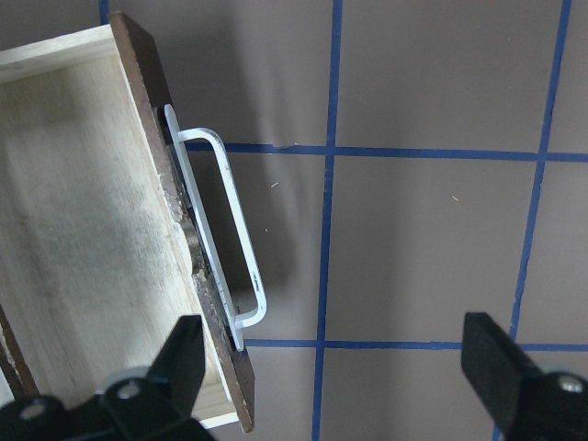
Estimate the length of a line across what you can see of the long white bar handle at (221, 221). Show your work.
Actual span ≈ 16.1 cm
Edges: (194, 129), (252, 325)
Span in pixels = sqrt((252 - 194)^2 + (325 - 129)^2) = 204 px
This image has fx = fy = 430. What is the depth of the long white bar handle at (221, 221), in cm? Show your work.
Depth = focal length * actual span / span in pixels = 430 * 16.1 / 204 = 33.9 cm
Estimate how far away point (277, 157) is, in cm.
47.7
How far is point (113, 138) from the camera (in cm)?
35.3
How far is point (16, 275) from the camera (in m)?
0.373
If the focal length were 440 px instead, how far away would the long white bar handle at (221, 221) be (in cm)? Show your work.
Depth = focal length * actual span / span in pixels = 440 * 16.1 / 204 = 34.7 cm
